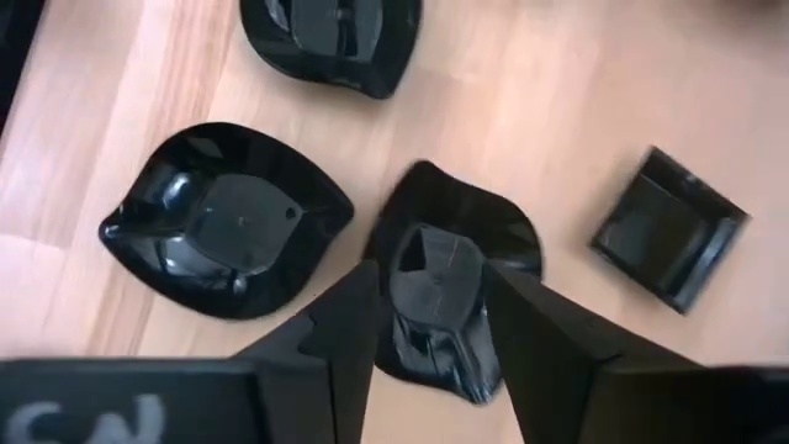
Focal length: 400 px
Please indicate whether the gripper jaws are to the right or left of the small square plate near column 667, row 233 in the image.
left
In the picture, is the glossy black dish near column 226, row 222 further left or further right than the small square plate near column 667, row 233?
left
